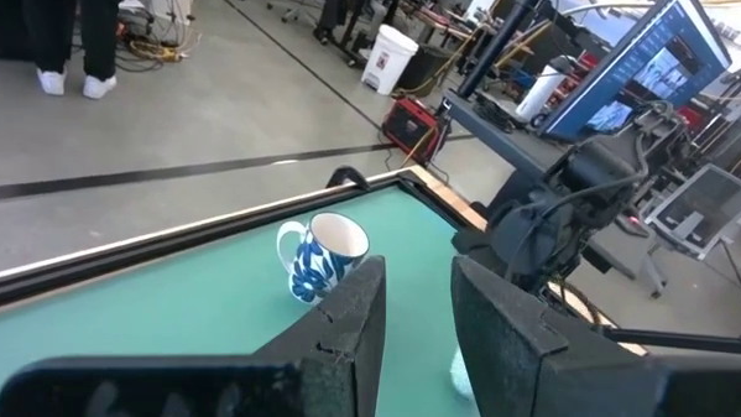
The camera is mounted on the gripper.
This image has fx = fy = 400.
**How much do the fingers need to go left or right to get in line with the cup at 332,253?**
73 mm left

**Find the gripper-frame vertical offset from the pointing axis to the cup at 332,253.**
167 mm down

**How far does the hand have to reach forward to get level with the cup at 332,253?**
338 mm

